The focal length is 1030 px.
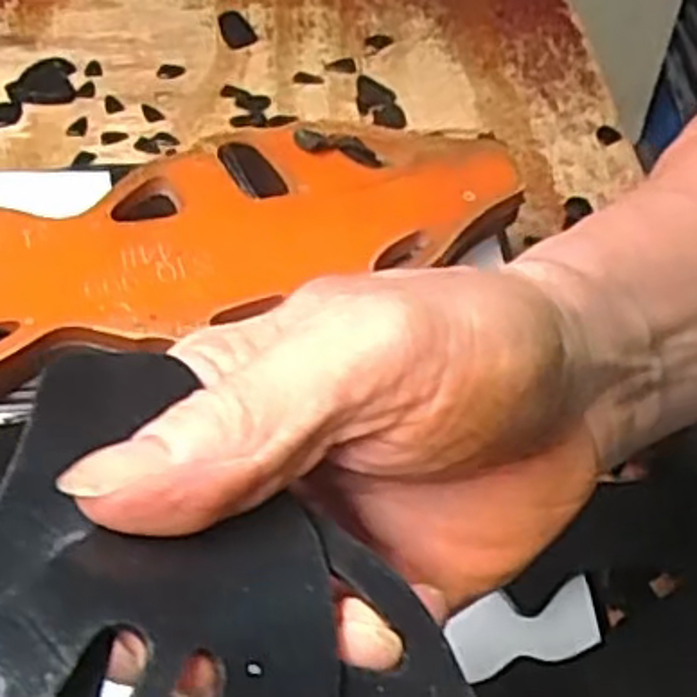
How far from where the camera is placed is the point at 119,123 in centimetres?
57.0

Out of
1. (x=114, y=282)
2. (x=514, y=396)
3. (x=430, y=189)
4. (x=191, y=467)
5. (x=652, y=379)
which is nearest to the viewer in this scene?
(x=191, y=467)

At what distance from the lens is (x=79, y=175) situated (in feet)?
1.637

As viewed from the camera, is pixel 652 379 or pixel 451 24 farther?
pixel 451 24

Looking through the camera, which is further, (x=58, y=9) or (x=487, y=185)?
(x=58, y=9)

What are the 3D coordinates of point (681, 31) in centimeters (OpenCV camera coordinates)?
(56.0, -54.1, 184.9)

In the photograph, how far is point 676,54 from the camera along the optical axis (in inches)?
72.75

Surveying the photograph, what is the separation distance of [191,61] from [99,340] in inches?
10.98

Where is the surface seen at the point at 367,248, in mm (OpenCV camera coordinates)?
(7, -41, 429)

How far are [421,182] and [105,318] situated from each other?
0.492 ft

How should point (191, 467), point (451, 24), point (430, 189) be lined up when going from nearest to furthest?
point (191, 467), point (430, 189), point (451, 24)

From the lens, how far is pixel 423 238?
43.3 centimetres

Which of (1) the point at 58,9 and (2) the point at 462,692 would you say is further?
(1) the point at 58,9

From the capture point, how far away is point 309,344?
7.47 inches

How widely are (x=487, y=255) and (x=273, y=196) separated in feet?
0.326

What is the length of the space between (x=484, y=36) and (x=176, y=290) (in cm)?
33.2

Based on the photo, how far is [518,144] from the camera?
58.1 cm

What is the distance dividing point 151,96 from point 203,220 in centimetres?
19.3

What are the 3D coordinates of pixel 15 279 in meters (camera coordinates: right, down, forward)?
(-0.135, -0.028, 0.402)

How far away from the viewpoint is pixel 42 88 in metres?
0.582

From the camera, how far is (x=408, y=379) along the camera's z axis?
0.628 feet

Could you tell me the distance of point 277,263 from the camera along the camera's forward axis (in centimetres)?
41.8

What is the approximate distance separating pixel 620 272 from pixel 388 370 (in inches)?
3.85
